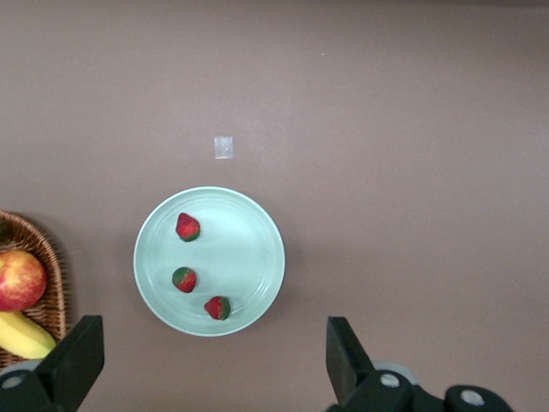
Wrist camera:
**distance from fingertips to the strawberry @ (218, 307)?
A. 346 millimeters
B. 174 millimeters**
A

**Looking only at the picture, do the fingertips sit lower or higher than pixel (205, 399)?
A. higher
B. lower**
A

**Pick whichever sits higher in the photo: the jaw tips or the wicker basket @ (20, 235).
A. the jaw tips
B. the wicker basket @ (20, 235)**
B

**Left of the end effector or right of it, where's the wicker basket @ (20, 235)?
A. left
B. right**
A

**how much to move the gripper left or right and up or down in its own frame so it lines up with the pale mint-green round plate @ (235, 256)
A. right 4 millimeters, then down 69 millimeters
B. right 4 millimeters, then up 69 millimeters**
A

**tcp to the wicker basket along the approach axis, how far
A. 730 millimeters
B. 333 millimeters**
B

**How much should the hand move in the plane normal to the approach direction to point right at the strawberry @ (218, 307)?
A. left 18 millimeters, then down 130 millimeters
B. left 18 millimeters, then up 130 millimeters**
A

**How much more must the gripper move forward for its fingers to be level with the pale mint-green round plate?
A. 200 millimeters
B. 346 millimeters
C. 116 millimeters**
B

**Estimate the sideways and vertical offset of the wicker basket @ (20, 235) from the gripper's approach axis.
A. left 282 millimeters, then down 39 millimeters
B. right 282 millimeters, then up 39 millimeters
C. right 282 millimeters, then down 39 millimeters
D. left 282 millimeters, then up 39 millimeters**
A

